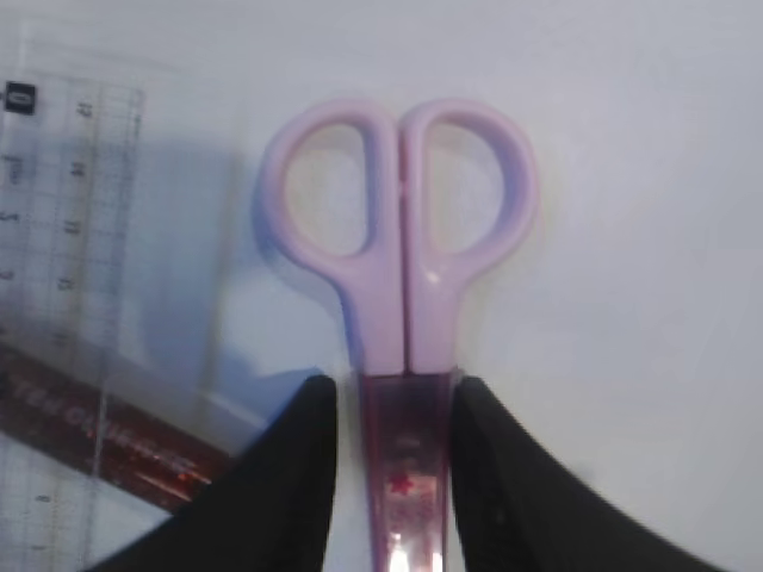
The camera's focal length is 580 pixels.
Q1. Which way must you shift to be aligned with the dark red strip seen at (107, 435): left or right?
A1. Left.

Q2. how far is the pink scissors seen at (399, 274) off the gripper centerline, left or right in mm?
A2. Right by 1 millimetre.

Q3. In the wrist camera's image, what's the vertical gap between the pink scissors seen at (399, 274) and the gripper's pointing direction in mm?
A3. Up by 35 millimetres.

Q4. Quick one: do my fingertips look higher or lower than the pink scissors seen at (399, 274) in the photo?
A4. In the photo, the fingertips appear lower than the pink scissors seen at (399, 274).

